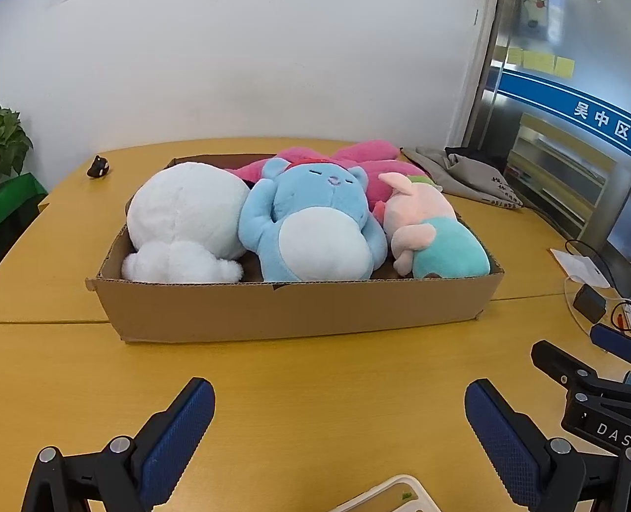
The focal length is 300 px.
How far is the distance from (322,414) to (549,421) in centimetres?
26.2

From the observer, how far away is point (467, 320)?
1.151 feet

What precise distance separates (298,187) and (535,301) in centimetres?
41.2

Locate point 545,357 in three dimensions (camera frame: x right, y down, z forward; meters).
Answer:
(0.140, 0.058, 0.137)

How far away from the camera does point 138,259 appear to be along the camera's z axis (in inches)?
11.05

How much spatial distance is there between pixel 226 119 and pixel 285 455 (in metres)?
0.948

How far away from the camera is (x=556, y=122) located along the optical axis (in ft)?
2.143

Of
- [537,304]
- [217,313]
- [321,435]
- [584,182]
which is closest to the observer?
[321,435]

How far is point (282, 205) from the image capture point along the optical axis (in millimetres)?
320

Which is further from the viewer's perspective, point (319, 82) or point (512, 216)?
point (319, 82)

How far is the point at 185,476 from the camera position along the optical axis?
0.579 feet

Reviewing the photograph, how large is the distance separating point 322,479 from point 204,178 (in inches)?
12.19

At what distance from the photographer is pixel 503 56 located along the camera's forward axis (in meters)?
0.797

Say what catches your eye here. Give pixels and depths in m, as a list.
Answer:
- white plush (181, 218): 0.280 m
- shallow cardboard box (295, 306): 0.266 m
- grey cloth bag (468, 173): 0.739 m
- blue plush (305, 218): 0.298 m
- magenta plush (359, 153): 0.502 m

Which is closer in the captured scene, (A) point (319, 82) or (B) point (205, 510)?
(B) point (205, 510)

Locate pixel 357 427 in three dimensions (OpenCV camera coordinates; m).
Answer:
(0.035, 0.148, 0.230)

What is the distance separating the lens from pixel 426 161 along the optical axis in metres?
0.820

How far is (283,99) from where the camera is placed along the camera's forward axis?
0.879 m
